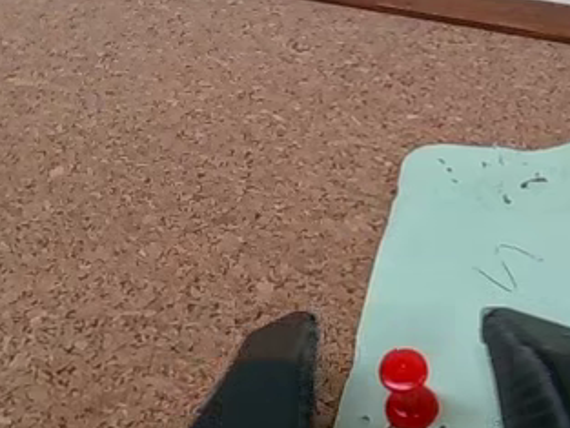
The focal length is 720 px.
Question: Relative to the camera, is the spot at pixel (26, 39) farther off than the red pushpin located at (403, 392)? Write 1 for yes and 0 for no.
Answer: 1

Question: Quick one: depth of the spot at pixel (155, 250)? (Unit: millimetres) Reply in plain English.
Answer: From where the picture was taken, the spot at pixel (155, 250) is about 135 mm away.

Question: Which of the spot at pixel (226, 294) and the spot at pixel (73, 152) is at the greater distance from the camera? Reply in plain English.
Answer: Between the spot at pixel (226, 294) and the spot at pixel (73, 152), the more distant from the lens is the spot at pixel (73, 152).

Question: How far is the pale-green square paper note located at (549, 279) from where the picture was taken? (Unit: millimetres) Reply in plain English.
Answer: From the lens, the pale-green square paper note located at (549, 279) is about 117 mm away.

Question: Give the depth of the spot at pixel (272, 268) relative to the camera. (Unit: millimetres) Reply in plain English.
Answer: As far as I can tell, the spot at pixel (272, 268) is 128 mm from the camera.

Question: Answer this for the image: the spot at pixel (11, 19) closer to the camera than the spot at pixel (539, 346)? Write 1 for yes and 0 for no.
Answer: 0

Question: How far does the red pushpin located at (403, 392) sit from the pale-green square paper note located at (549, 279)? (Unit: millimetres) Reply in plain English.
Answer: Going straight from the pale-green square paper note located at (549, 279) to the red pushpin located at (403, 392) covers 36 mm.

